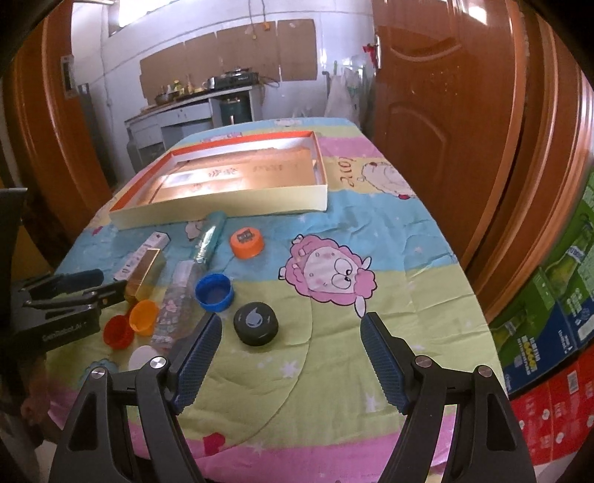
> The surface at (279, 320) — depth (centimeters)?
15.9
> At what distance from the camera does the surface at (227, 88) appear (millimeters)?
1322
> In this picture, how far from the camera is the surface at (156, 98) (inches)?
55.4
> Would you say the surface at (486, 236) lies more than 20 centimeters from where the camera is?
yes
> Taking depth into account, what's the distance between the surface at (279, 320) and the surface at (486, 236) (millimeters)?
555
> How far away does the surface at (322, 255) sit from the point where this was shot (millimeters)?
201
